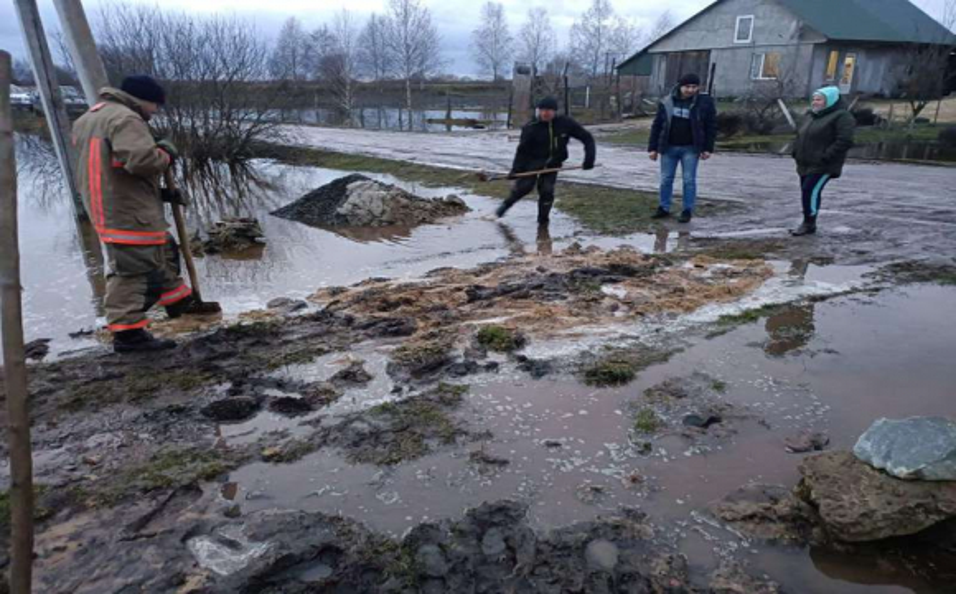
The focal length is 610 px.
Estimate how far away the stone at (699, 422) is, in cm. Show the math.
Edge pixels: (682, 420), (721, 422)
Actual span ≈ 21.2 cm
Apparent span = √((721 - 682)² + (422 - 420)²) = 39 px
Distance = focal length · actual span / apparent span = 610 · 21.2 / 39 = 331.6 cm
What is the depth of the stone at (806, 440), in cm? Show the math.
Edge pixels: (784, 445), (829, 438)
Actual span ≈ 23.3 cm
Apparent span = √((829 - 784)² + (445 - 438)²) = 46 px
Distance = focal length · actual span / apparent span = 610 · 23.3 / 46 = 309.0 cm
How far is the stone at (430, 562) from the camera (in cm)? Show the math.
Edge pixels: (432, 544), (432, 577)
Actual span ≈ 12.5 cm
Apparent span = 577 - 544 = 33 px
Distance = focal length · actual span / apparent span = 610 · 12.5 / 33 = 231.1 cm
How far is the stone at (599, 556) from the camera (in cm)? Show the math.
Edge pixels: (584, 554), (619, 554)
Actual span ≈ 13.6 cm
Apparent span = 619 - 584 = 35 px
Distance = focal length · actual span / apparent span = 610 · 13.6 / 35 = 237.0 cm
